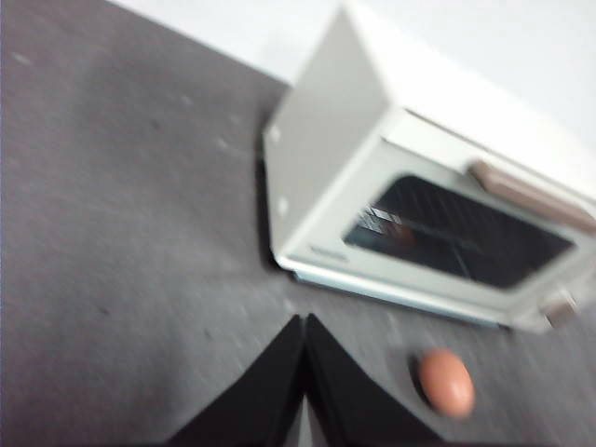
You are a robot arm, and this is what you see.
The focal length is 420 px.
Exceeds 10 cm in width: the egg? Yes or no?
No.

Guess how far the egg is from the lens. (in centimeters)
37.6 cm.

